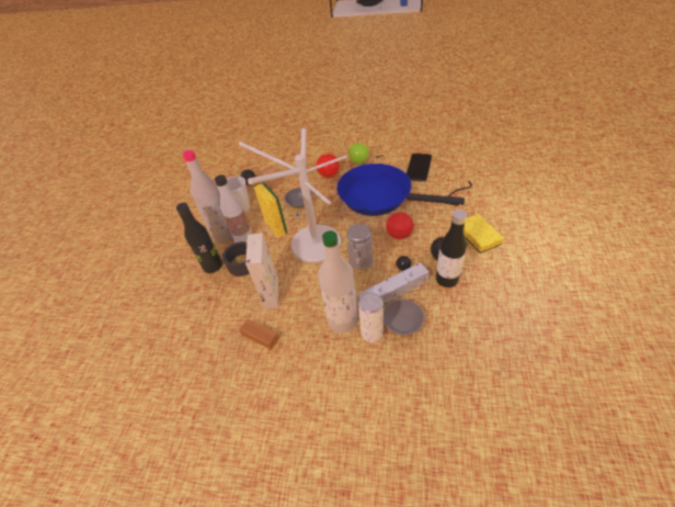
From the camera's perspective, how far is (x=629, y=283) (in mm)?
952

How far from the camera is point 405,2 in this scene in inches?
95.83

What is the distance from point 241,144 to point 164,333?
20.43 inches

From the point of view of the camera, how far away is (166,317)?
1.01 metres

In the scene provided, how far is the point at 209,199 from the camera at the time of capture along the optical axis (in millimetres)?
1056

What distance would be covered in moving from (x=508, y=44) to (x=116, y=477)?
2332mm

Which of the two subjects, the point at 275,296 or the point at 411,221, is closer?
the point at 275,296

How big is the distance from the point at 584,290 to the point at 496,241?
0.24 meters

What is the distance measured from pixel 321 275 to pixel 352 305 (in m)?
0.12

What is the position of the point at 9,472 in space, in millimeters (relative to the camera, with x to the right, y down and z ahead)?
(-682, 454, 788)

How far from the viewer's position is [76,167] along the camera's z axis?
5.105 feet

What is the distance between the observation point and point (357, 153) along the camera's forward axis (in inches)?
52.74

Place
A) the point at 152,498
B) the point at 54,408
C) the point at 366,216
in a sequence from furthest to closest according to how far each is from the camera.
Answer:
the point at 366,216 → the point at 54,408 → the point at 152,498

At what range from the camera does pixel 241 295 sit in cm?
103.9

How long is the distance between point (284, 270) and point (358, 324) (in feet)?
0.91

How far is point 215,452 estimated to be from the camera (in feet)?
2.55

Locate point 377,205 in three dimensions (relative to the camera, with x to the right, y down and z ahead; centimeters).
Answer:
(12.7, -15.2, 122.4)

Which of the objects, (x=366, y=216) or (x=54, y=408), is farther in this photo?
(x=366, y=216)

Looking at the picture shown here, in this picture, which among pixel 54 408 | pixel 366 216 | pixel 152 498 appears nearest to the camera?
pixel 152 498

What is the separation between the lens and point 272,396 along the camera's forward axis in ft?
2.77

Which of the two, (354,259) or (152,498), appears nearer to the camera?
(152,498)

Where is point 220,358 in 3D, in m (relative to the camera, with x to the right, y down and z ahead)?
(-0.282, 0.253, 0.918)

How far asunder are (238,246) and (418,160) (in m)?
0.70
